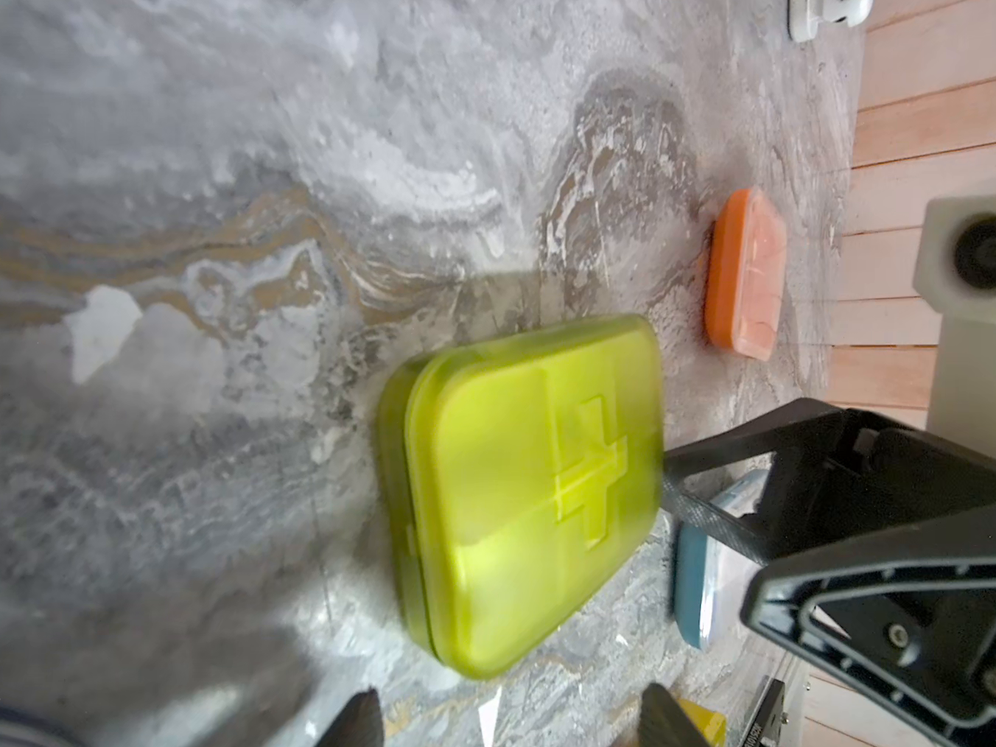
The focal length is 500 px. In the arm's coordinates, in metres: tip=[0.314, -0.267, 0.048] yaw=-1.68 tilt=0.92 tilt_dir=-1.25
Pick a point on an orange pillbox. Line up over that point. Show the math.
Orange pillbox: at (744, 282)
Going straight down, the gripper lands at: (445, 670)
Offset right in the image ≈ 0.176 m
Offset up in the image ≈ 0.094 m
Image right, in the arm's axes = (cos(yaw), sin(yaw)) = (cos(-1.68), sin(-1.68)) = (-0.109, -0.994)
Image up, in the arm's axes = (-sin(yaw), cos(yaw)) = (0.994, -0.109)
Move = offset right * image right + offset up * image up = 0.176 * (-0.109, -0.994) + 0.094 * (0.994, -0.109) = (0.074, -0.185) m
New position = tip + move = (0.314, -0.267) + (0.074, -0.185) = (0.388, -0.452) m
Distance to move = sqrt(0.074^2 + (-0.185)^2) = 0.199 m
Lined up before moving (within 0.02 m)? 0.199 >= 0.02, so no
